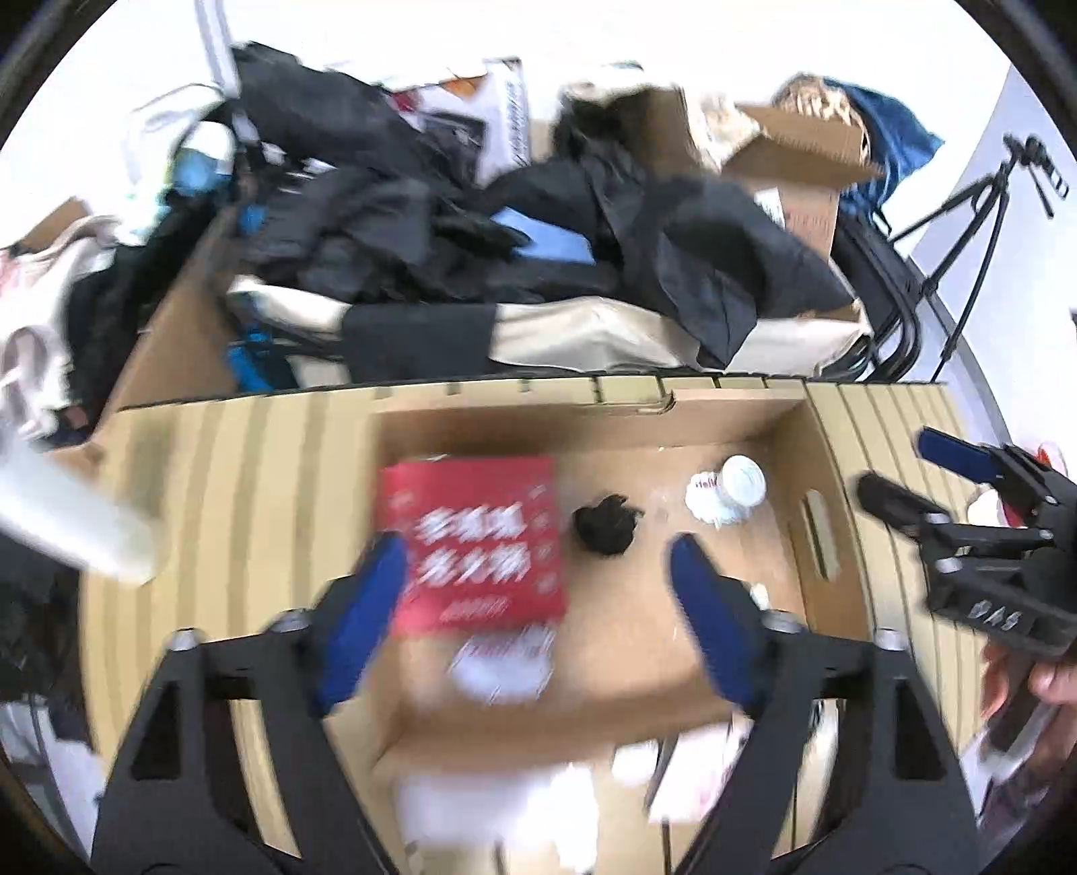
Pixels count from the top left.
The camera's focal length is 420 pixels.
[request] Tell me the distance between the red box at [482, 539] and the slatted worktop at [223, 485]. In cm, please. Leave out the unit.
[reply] 23.1
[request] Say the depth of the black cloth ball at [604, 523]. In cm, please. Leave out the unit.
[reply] 25.6
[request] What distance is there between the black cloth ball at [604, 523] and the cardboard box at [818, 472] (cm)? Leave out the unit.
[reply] 17.1
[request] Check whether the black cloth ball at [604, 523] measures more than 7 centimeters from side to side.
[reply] No
